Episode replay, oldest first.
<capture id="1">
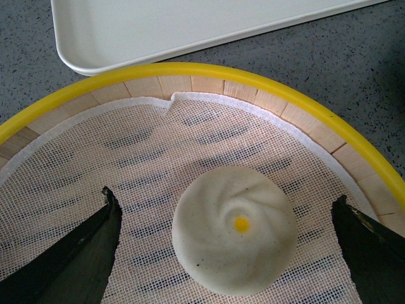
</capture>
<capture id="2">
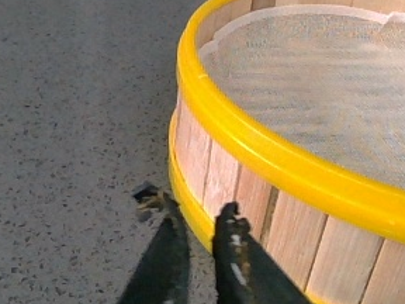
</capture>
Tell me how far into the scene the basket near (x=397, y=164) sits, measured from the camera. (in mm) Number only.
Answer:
254
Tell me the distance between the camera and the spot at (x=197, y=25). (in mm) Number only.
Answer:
265
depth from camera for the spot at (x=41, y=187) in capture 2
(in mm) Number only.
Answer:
256
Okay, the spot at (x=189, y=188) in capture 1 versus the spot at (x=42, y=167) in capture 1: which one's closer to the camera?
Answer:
spot at (x=189, y=188) in capture 1
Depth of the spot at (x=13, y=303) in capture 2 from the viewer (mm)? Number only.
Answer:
204
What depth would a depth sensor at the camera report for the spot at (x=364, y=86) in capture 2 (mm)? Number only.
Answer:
309
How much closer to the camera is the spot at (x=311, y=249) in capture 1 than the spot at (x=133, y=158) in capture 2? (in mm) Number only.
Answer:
155
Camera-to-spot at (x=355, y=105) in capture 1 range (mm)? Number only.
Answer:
182
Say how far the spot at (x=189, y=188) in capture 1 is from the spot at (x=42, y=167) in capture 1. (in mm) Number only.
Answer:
85
